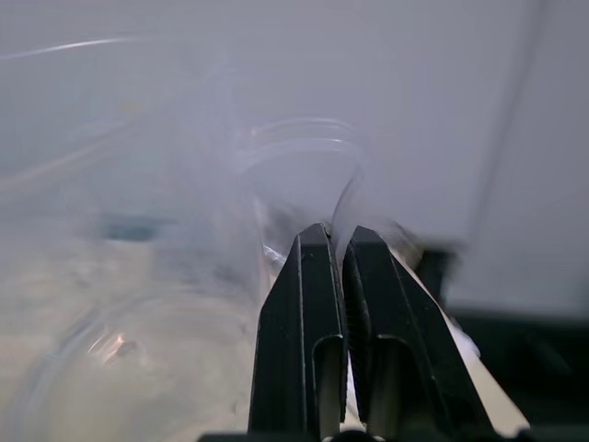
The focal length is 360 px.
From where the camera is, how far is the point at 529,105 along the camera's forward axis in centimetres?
78.3

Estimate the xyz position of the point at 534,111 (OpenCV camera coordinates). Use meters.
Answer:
(0.534, -0.237, 0.784)

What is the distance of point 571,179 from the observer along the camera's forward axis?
0.835 m

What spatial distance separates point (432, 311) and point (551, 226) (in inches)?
41.24

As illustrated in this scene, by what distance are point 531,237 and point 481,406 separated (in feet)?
3.366

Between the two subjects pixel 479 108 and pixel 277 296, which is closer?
pixel 277 296

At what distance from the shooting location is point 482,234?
879mm

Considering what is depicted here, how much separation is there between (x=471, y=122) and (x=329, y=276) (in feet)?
2.751

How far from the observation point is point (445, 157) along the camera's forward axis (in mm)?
787

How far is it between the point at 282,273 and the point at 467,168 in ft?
2.754

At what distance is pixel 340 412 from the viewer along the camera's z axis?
0.237 ft

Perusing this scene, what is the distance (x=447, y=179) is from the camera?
800 mm

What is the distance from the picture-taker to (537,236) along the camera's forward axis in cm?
91.5

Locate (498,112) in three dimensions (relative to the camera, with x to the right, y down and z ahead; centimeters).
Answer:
(45.4, -23.4, 78.3)

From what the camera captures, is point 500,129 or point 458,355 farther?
point 500,129

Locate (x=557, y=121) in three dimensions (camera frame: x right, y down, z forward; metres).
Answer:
(0.588, -0.218, 0.788)

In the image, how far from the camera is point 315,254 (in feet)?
0.243

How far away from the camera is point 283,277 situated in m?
0.069

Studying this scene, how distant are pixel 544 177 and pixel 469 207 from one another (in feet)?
0.602

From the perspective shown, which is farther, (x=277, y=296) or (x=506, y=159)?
(x=506, y=159)
